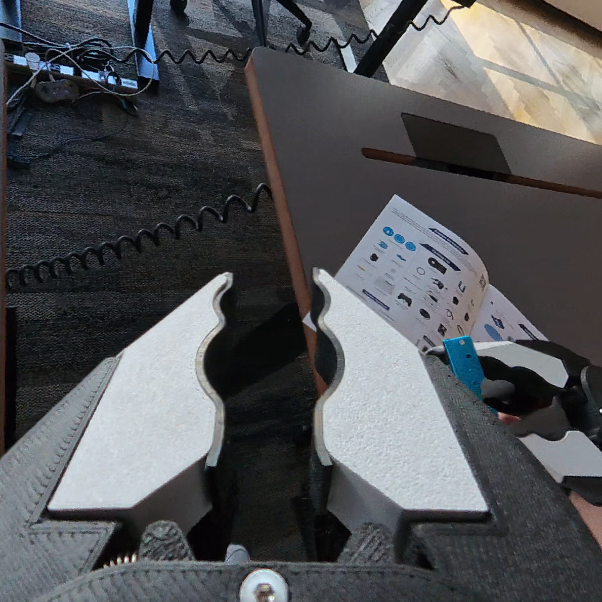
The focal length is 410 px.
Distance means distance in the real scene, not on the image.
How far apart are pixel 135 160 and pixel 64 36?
0.53 metres

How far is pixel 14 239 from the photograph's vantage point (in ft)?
3.48

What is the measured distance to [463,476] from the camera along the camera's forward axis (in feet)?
0.23

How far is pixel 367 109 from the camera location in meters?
0.68

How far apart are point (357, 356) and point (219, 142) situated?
1.60 m

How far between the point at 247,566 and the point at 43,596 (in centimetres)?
2.7

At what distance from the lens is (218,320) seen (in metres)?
0.11

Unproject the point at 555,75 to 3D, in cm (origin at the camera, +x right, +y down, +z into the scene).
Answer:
(207.2, -184.4, 354.6)

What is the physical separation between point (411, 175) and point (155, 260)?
841 mm

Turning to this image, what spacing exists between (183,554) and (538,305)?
0.75 meters

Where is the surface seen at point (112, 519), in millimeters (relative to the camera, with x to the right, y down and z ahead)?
(-29, 34, 60)

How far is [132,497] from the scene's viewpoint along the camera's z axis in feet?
0.21

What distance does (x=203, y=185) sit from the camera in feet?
4.67

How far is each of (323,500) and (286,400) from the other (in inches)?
47.66

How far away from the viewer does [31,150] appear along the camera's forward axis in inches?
46.36

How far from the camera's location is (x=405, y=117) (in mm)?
729

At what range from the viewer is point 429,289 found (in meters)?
0.55

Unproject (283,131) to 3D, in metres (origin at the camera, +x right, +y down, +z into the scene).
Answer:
(-0.027, -0.230, 0.564)
